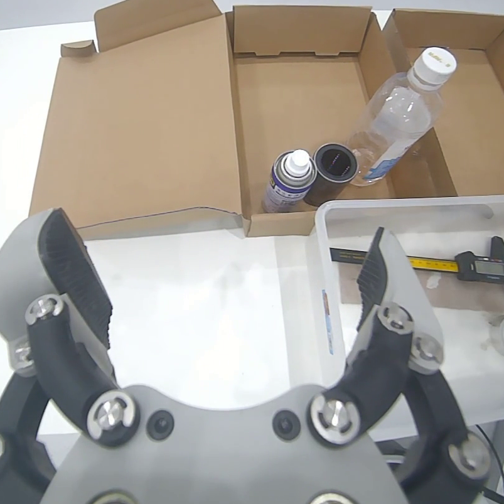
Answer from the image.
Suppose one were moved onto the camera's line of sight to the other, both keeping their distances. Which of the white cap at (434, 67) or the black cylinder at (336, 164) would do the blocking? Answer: the white cap
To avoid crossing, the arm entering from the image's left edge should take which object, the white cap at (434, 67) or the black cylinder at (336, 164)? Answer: the black cylinder
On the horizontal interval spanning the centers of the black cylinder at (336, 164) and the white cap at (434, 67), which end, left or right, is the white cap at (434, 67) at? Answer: right
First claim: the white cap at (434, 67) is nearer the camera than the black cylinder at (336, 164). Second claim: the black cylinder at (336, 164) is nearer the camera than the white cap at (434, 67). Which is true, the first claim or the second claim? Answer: the first claim
